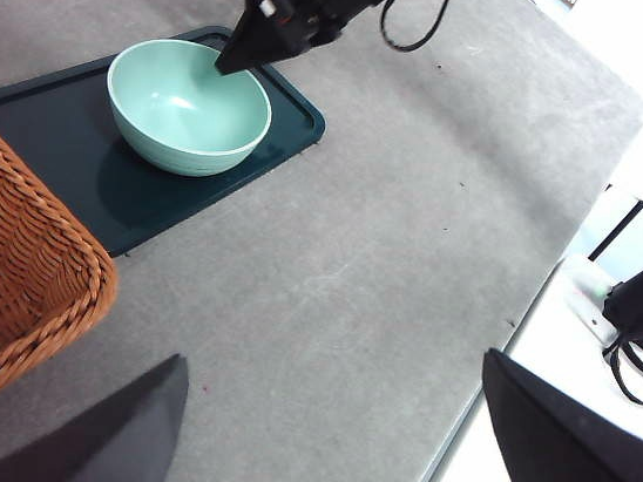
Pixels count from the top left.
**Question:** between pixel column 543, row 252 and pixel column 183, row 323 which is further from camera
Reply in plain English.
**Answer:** Pixel column 543, row 252, it's more distant.

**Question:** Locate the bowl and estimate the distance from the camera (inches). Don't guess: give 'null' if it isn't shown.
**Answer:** column 189, row 102, 18.6 in

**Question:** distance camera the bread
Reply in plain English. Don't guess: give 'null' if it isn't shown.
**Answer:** null

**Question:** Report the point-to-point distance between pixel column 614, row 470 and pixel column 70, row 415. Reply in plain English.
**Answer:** About 12.4 in.

